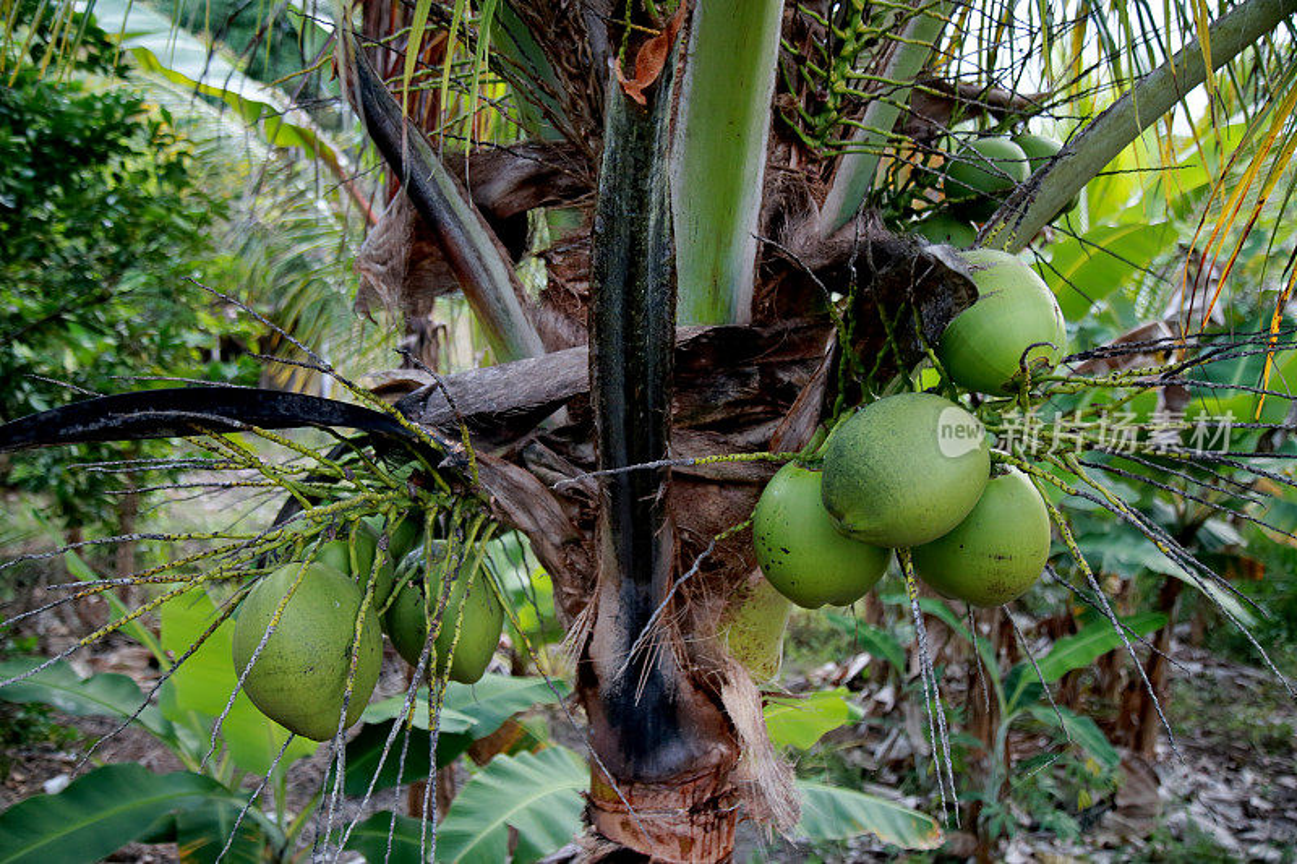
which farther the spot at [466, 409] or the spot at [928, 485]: The spot at [466, 409].
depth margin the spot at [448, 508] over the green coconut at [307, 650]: 0.27 meters.
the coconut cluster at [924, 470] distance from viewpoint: 1.23 meters.
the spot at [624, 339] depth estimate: 1.42 meters.
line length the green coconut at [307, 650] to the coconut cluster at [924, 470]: 0.74 meters.
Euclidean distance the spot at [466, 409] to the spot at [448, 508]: 0.14 meters.
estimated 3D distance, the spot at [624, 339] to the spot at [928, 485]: 0.41 meters.
